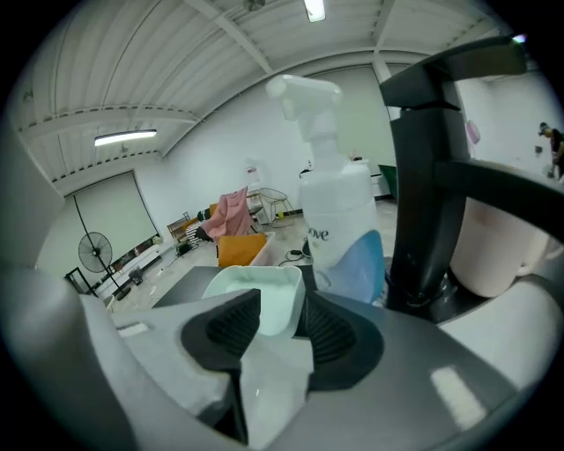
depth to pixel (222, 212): 210 cm
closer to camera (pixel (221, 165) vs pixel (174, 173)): Pixel (221, 165)
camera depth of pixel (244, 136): 237 cm
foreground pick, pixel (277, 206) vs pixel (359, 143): Pixel (359, 143)
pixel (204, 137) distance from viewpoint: 257 cm
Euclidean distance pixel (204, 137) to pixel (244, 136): 116 cm
